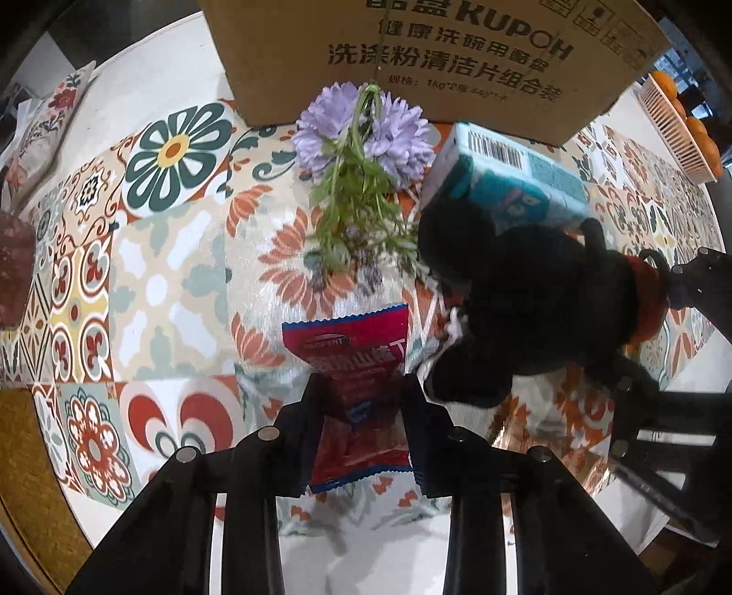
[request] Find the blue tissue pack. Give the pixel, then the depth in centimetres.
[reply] (508, 183), 9.1 cm
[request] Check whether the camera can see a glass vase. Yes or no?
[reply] No.
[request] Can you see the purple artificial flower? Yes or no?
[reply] Yes.
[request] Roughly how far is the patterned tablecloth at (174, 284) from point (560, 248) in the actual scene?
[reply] Straight-line distance, the patterned tablecloth at (174, 284) to point (560, 248): 18.4 cm.
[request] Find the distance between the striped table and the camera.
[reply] I can't answer that: there isn't a striped table in the photo.
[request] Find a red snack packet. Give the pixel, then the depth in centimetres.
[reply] (362, 403), 11.1 cm
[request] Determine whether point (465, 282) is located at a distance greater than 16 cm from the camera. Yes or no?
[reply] No.
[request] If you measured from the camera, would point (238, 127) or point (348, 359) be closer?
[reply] Between point (238, 127) and point (348, 359), the lens is nearest to point (348, 359).
